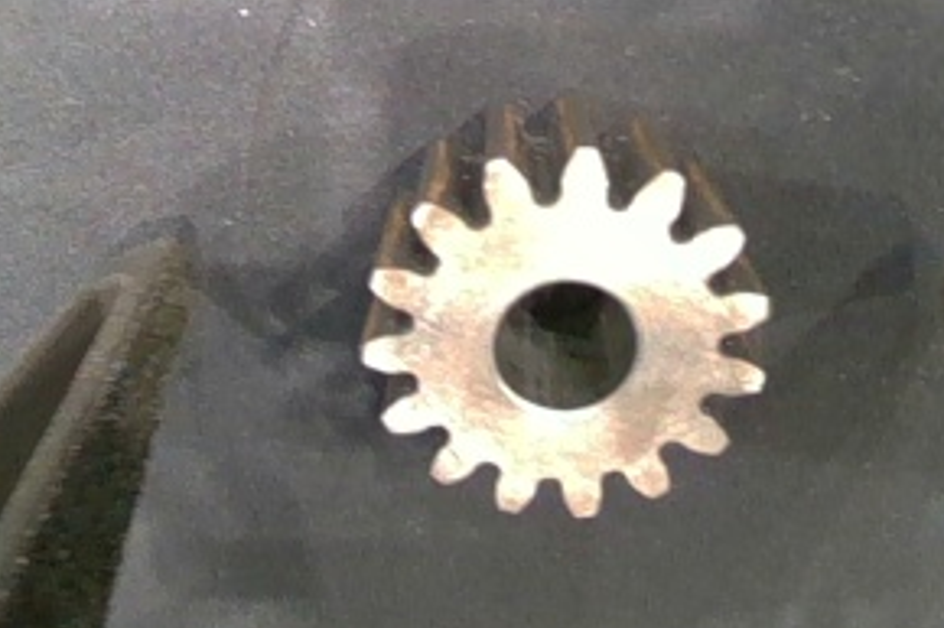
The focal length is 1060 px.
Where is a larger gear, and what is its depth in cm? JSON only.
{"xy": [558, 320], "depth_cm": 12.2}
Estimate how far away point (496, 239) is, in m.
0.104
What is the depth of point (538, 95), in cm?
12.2
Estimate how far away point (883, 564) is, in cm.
14.9
